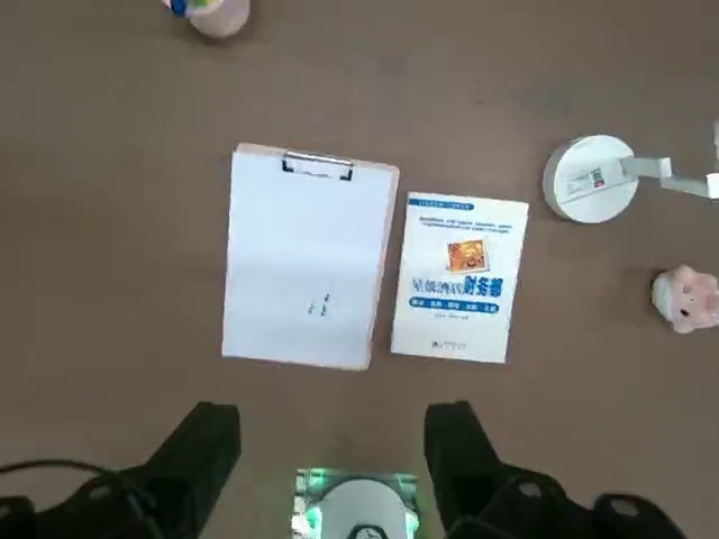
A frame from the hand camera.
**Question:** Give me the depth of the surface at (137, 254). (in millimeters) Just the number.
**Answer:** 620

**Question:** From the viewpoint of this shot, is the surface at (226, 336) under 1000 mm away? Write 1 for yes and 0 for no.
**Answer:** 1

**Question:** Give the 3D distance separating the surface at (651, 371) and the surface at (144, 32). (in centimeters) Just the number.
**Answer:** 88.9

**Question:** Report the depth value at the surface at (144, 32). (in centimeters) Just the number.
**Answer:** 55.3

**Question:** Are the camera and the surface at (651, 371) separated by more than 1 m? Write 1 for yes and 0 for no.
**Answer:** 0

